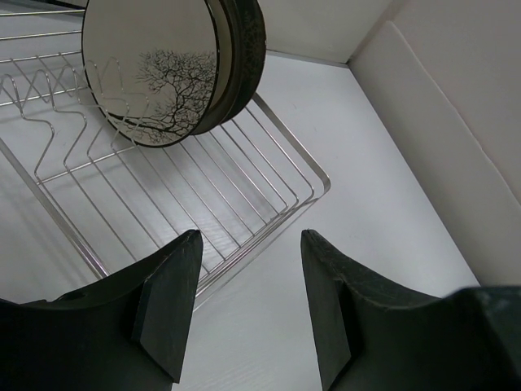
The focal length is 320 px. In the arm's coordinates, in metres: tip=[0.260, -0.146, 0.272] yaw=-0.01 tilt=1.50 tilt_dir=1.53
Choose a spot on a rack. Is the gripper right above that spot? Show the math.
Rack: at (120, 197)
Where the gripper would land: (144, 337)
Gap right in the image ≈ -0.064 m
Gap up in the image ≈ 0.155 m
Image right, in the arm's axes = (cos(yaw), sin(yaw)) = (cos(-0.01), sin(-0.01)) = (1.000, -0.010)
Image up, in the arm's axes = (-sin(yaw), cos(yaw)) = (0.010, 1.000)
Move = gap right * image right + gap up * image up = -0.064 * (1.000, -0.010) + 0.155 * (0.010, 1.000) = (-0.062, 0.156) m
Target = tip + move = (0.260, -0.146) + (-0.062, 0.156) = (0.198, 0.010) m
Length of the move = sqrt((-0.062)^2 + 0.156^2) = 0.168 m
Lined up (within 0.02 m)? 0.168 >= 0.02, so no
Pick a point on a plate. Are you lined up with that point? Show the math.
Plate: at (164, 42)
Where the gripper would land: (144, 337)
Gap right in the image ≈ -0.065 m, ignoring height (the point only appears right of the landing spot because of the viewpoint)
Gap up in the image ≈ 0.285 m
Image right, in the arm's axes = (cos(yaw), sin(yaw)) = (cos(-0.01), sin(-0.01)) = (1.000, -0.010)
Image up, in the arm's axes = (-sin(yaw), cos(yaw)) = (0.010, 1.000)
Move = gap right * image right + gap up * image up = -0.065 * (1.000, -0.010) + 0.285 * (0.010, 1.000) = (-0.062, 0.286) m
Target = tip + move = (0.260, -0.146) + (-0.062, 0.286) = (0.198, 0.140) m
Length of the move = sqrt((-0.062)^2 + 0.286^2) = 0.293 m
Lined up (within 0.02 m)? 0.293 >= 0.02, so no
